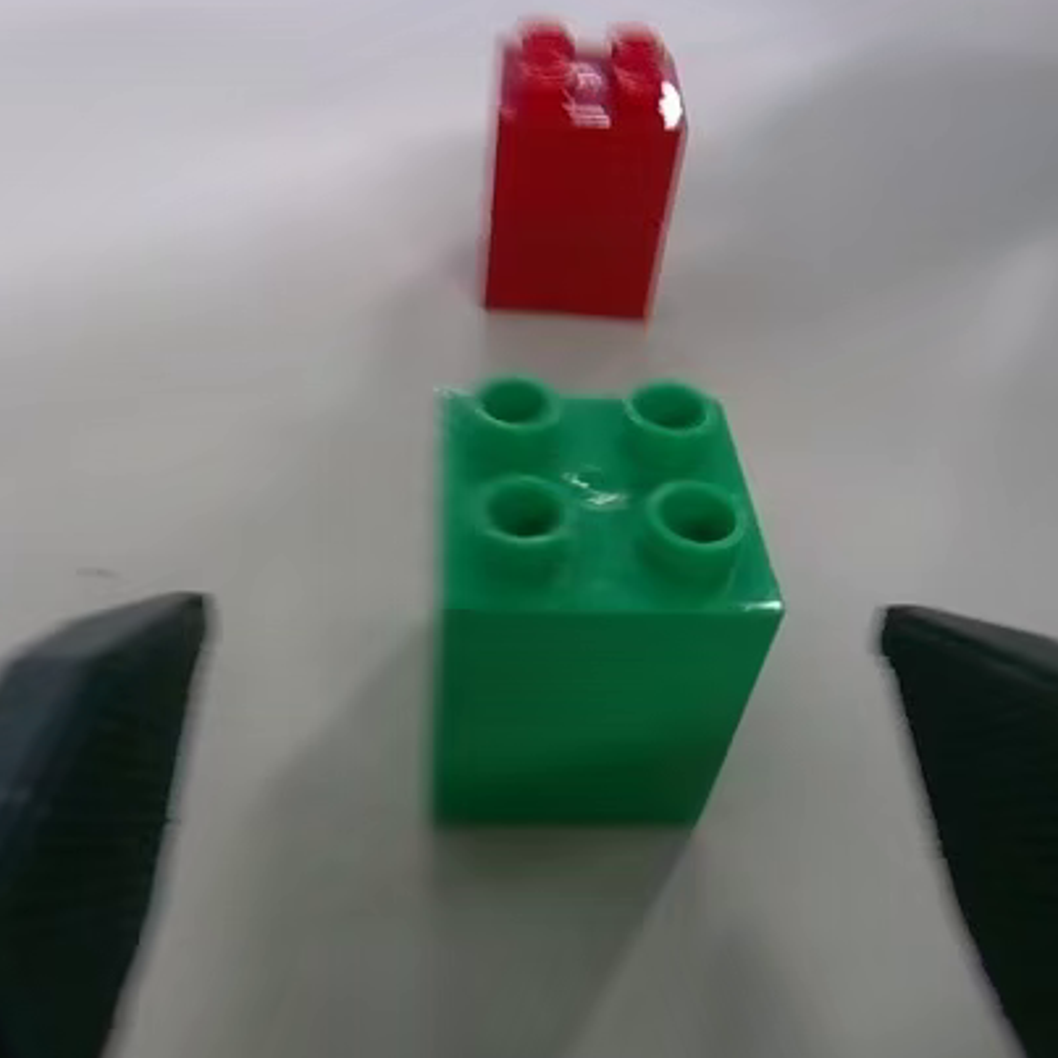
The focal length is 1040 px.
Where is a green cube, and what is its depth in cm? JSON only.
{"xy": [599, 605], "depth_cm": 9.8}
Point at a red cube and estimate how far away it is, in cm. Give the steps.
Location: (584, 169)
Edge pixels: (574, 315), (597, 45)
Size in the image = √((597 - 574)² + (315 - 45)²) = 271 px
Physical size ≈ 4.8 cm
Distance from the camera = focal length · physical size / size in the image = 1040 · 4.8 / 271 = 18.4 cm
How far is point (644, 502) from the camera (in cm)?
10.7
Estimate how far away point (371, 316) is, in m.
0.199
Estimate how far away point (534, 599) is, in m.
0.098
